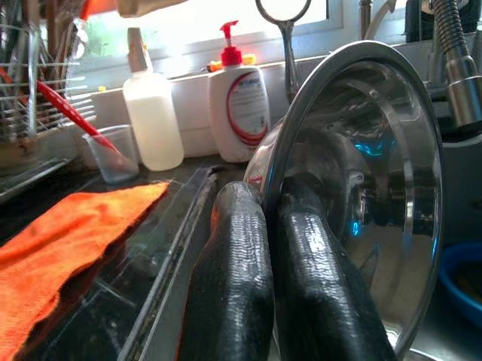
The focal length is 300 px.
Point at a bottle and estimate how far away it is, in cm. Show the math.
Position in the image: (238, 95)
Endpoints: (208, 92), (265, 90)
Size in pixels = sqrt((265 - 208)^2 + (92 - 90)^2) = 57 px
Physical size ≈ 8.3 cm
Depth = focal length * physical size / size in pixels = 300 * 8.3 / 57 = 43.7 cm
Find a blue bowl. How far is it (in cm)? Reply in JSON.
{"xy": [454, 255], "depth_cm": 43.4}
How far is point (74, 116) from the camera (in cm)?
38.9
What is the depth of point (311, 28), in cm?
50.2
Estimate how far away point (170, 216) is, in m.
0.322
